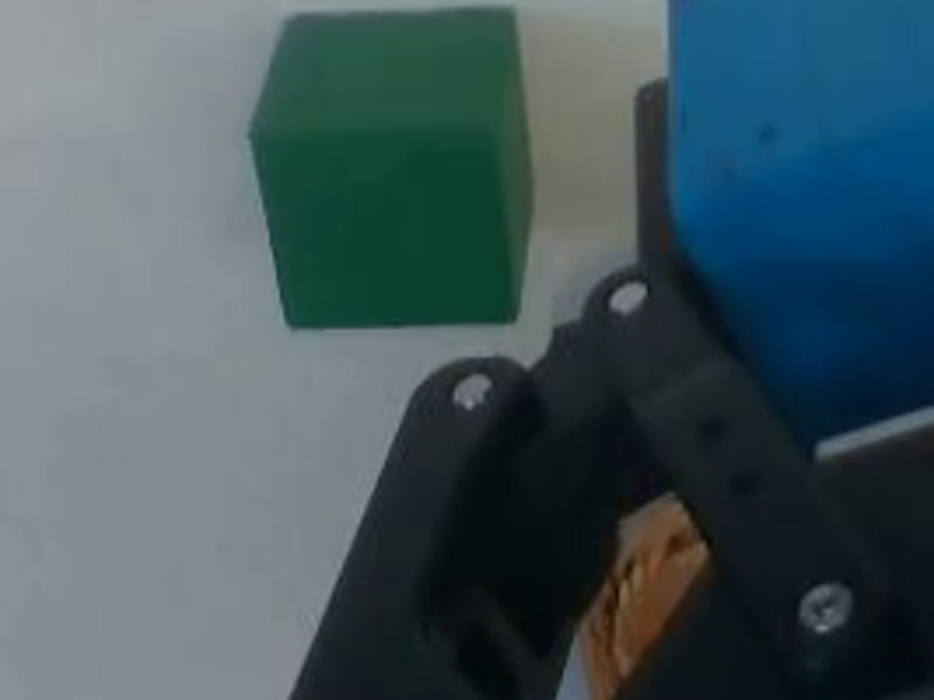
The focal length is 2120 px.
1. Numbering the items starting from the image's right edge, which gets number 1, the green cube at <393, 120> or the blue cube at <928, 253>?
the blue cube
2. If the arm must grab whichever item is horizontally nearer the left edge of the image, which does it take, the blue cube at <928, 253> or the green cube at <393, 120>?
the green cube
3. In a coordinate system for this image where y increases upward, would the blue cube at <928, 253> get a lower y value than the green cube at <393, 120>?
yes
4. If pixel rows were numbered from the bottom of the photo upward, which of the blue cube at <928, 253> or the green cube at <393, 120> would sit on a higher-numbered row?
the green cube
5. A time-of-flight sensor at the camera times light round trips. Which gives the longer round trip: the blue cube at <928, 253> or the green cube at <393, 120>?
the green cube
